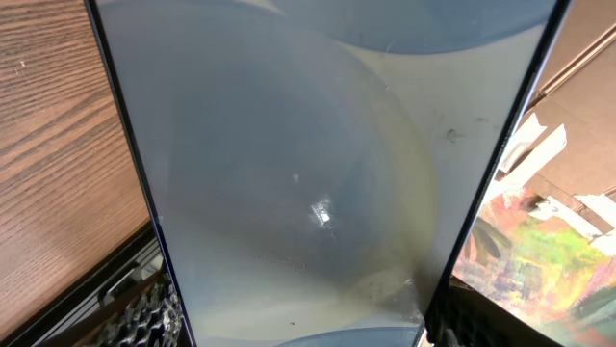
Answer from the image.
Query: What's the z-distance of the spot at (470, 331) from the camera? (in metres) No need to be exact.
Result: About 0.07 metres.
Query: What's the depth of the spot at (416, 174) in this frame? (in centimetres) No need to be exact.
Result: About 7 centimetres.
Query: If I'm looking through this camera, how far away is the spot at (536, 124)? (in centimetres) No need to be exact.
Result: About 81 centimetres.
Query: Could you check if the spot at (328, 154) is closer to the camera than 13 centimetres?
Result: Yes.
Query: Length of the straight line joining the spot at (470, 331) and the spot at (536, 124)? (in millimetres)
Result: About 934 millimetres.
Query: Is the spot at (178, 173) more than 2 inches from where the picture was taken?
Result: Yes.
